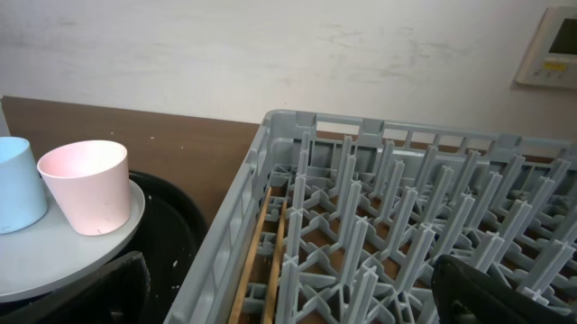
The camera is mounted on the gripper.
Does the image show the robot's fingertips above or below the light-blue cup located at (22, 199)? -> The robot's fingertips appear below the light-blue cup located at (22, 199) in the image.
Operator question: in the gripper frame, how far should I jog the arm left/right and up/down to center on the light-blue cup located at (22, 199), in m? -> Shift 0.279 metres to the left and 0.092 metres down.
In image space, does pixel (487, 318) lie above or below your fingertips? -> In the photo, pixel (487, 318) is below the fingertips.
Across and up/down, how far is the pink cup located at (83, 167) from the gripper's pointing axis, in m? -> Aligning the claw with the pink cup located at (83, 167) in the tool frame takes 0.225 metres to the left and 0.069 metres down.
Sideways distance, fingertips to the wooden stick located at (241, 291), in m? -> 0.040 metres to the left, roughly.
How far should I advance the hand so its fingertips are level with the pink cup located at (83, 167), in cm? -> About 21.5 centimetres, forward only.
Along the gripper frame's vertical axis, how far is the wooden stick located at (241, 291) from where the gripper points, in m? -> The up/down move of the end effector in its own frame that lines it up with the wooden stick located at (241, 291) is 0.137 metres down.
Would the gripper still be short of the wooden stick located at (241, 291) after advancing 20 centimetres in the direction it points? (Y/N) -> N.
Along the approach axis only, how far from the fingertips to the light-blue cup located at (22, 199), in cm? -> It's 18.7 centimetres.
